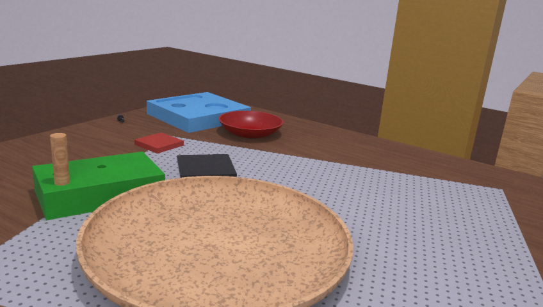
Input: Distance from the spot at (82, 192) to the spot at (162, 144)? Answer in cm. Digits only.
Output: 22.0
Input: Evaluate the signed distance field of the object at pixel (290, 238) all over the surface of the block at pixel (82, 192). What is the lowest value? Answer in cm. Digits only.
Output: 0.5
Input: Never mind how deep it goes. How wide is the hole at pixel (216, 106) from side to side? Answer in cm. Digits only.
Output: 4.3
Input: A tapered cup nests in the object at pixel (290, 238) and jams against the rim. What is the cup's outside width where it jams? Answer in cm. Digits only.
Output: 25.4
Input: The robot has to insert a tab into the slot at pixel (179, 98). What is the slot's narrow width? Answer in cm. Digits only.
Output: 2.9
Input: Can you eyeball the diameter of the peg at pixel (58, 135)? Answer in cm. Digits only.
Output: 1.6
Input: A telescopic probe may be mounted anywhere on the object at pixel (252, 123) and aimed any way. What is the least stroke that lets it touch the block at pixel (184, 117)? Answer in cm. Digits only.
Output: 0.5
